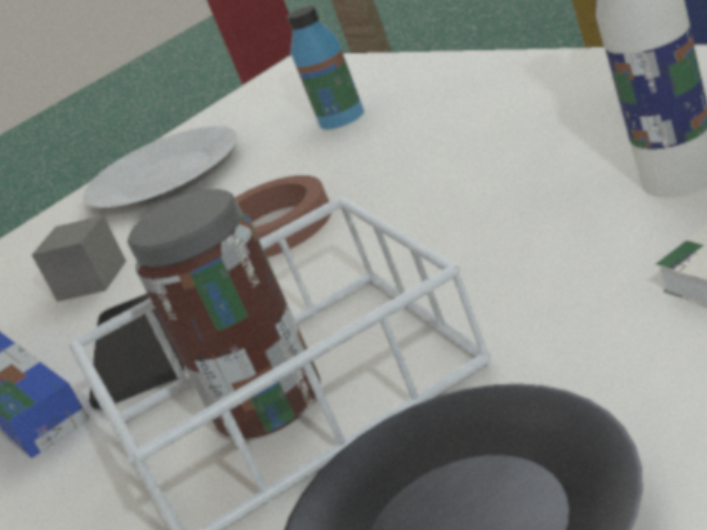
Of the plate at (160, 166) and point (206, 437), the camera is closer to point (206, 437).
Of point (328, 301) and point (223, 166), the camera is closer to point (328, 301).
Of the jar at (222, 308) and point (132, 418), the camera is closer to the jar at (222, 308).
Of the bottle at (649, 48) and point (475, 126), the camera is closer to the bottle at (649, 48).
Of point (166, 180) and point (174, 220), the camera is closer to point (174, 220).
